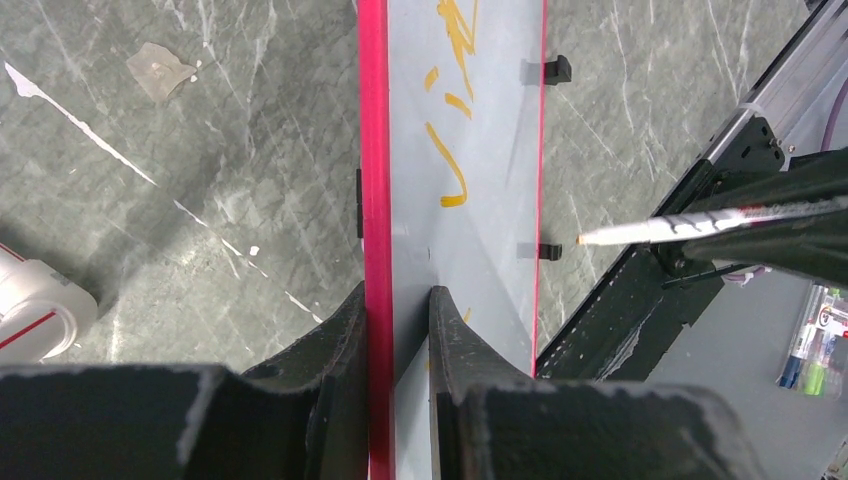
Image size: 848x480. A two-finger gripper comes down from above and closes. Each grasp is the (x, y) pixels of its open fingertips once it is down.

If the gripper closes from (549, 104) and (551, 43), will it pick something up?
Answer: Yes

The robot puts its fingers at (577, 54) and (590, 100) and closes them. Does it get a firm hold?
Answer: No

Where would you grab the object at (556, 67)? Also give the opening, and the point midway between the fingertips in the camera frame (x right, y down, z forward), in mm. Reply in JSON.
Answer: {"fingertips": [[542, 49], [557, 97]], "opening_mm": 41, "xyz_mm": [109, -144, 367]}

